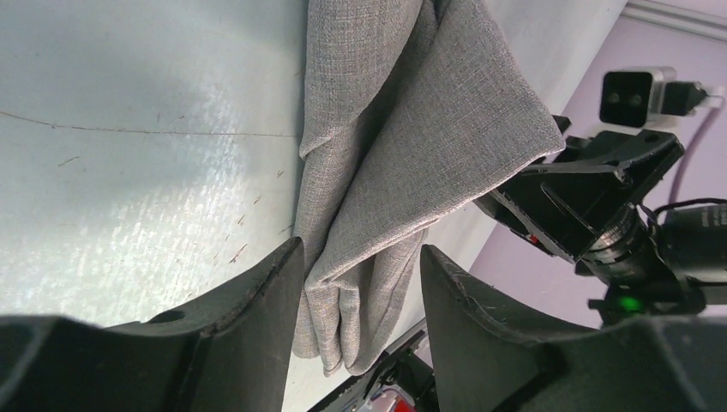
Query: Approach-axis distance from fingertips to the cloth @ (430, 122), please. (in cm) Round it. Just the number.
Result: 4
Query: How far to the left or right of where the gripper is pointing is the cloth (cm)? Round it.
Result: right by 3
